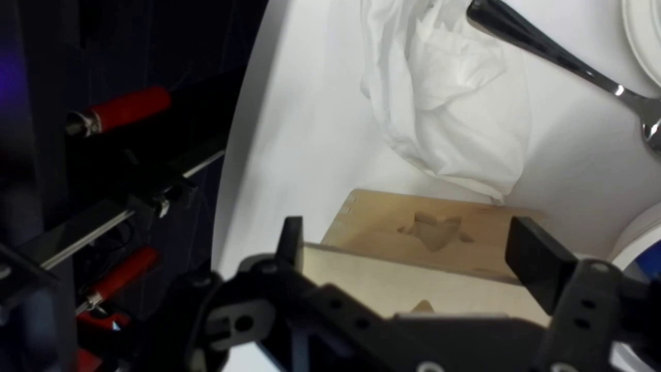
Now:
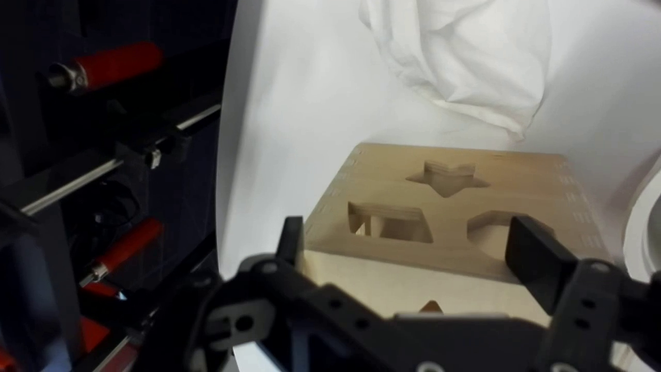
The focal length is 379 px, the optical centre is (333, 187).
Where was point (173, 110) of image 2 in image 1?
[180, 157]
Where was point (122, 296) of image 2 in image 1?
[115, 327]
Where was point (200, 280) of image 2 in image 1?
on the gripper
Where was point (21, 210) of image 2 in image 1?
[41, 264]
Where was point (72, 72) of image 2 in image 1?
[88, 120]
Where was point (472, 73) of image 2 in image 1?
[459, 150]
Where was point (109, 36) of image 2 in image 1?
[108, 50]
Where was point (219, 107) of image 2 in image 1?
[223, 153]
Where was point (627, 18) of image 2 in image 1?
[597, 110]
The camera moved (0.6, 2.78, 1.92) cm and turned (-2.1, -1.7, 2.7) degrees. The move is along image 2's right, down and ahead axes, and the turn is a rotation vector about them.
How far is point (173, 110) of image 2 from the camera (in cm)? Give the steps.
Match in image 1: (180, 157)
Lens distortion: small
With the camera's turn undone = (180, 157) rotated by (2.1, 1.7, -2.7) degrees = (191, 150)
Parallax in y = 150 - 110 = 40 px
Pixels from centre = 150 - 187 = -37 px
Depth = (focal length * move down - pixels from centre * move ahead) / parallax = (379 * 2.78 - (-37) * 1.92) / 40 = (1053.62 - (-71.04)) / 40 = 1124.66 / 40 = 28.1 cm
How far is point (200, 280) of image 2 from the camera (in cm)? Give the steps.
Match in image 1: it moves with the camera, so can't triangulate
Depth by eye ~ 10.6 cm
